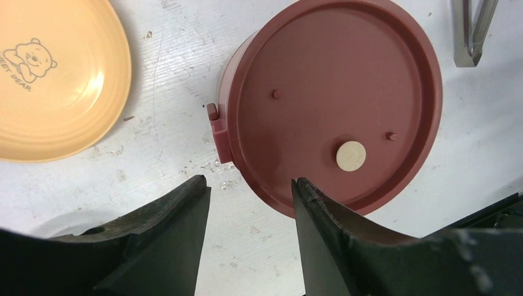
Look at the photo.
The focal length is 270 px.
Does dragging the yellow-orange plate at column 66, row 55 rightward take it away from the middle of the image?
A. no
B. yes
A.
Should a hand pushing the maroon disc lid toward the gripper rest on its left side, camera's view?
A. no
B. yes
A.
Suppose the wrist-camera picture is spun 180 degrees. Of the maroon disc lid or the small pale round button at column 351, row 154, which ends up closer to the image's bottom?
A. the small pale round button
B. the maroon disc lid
B.
